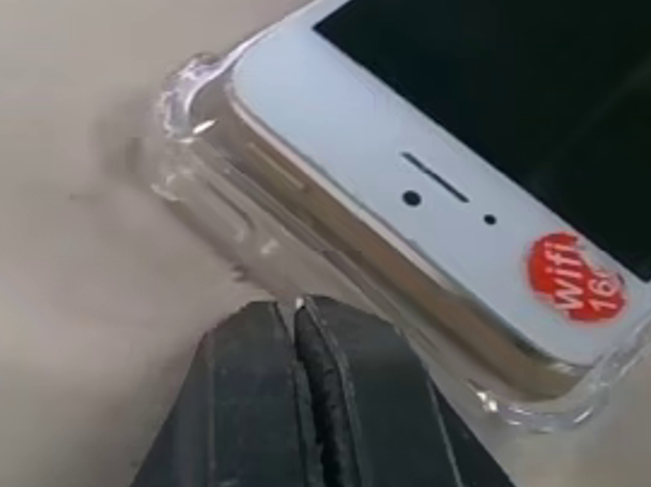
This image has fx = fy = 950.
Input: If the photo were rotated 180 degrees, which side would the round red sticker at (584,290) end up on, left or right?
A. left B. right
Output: A
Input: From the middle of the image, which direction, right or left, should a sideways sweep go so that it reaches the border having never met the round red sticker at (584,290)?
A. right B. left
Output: B
